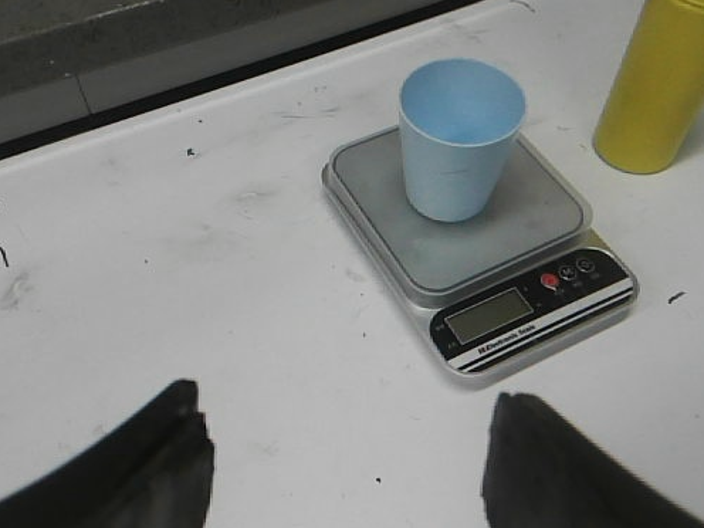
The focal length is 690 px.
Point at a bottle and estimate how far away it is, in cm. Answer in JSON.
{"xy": [696, 9], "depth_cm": 42.7}
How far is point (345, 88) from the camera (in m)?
0.598
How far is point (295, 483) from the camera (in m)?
0.397
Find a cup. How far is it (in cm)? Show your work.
Position in the image: (463, 107)
Edge pixels: (462, 58), (462, 220)
Size in the image = 220 - 58 = 162 px
True size ≈ 10.0 cm
Depth = focal length · true size / size in the image = 690 · 10.0 / 162 = 42.6 cm
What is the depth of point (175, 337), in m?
0.453
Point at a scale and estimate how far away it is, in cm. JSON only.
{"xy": [504, 286], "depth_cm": 45.2}
